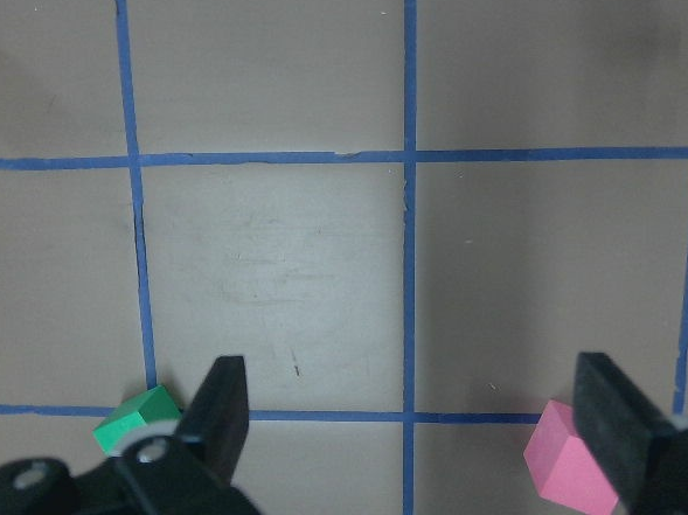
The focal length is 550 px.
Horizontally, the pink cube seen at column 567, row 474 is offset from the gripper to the right.
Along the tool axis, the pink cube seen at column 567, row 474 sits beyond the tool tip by twenty-four centimetres.
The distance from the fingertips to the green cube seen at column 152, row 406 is forty-one centimetres.
